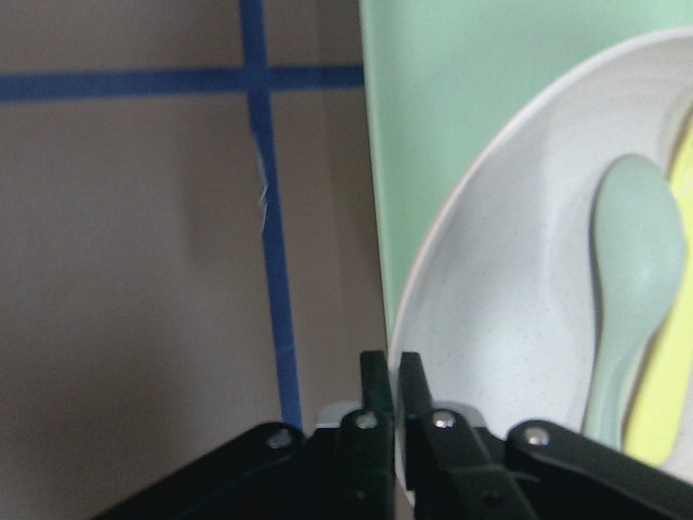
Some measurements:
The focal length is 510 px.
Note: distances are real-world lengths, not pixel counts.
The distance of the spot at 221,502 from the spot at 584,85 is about 0.139 m.
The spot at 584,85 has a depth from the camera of 0.144 m.
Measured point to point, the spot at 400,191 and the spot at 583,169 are 0.100 m apart.
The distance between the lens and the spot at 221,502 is 0.089 m.
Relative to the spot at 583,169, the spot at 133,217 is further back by 0.048 m.
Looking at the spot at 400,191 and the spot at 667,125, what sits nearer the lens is the spot at 667,125.
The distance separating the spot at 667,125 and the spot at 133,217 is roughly 0.200 m.
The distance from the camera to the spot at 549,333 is 0.182 m.
